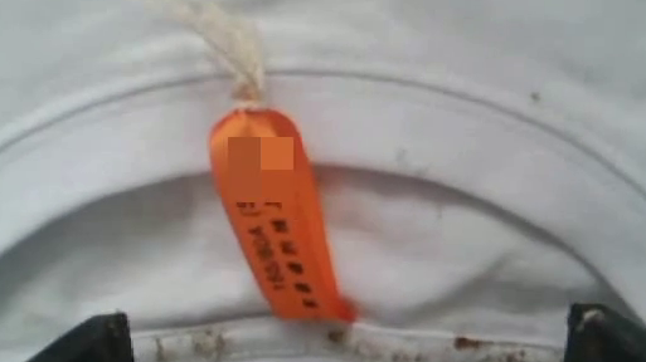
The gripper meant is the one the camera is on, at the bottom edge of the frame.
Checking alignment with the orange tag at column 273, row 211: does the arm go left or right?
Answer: left
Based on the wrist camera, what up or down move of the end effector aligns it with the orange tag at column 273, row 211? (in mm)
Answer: 30 up
